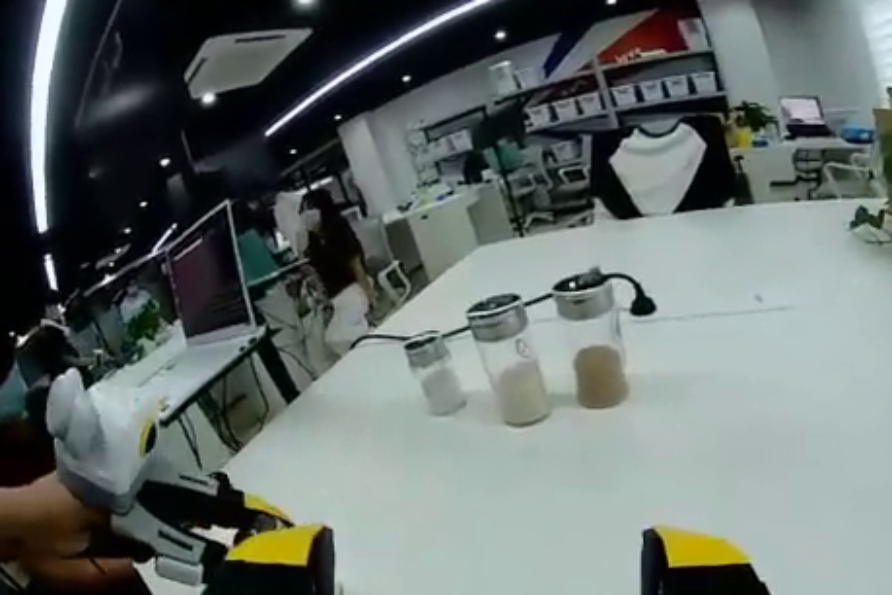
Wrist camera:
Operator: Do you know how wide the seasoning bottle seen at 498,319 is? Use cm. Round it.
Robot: 5 cm wide.
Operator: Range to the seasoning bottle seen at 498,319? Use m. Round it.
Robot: I'd say 0.36 m.
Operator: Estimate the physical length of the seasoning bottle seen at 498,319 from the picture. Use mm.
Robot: I'd guess 127 mm.
